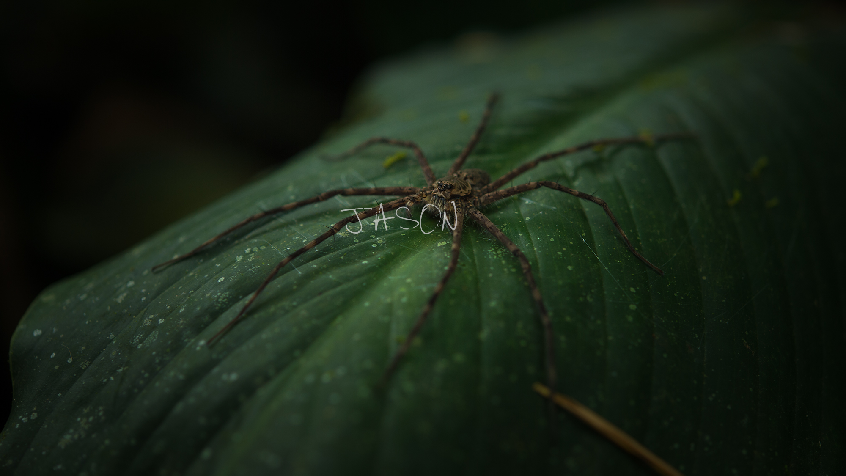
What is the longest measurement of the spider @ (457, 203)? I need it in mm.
95 millimetres
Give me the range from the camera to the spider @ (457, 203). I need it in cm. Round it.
8 centimetres
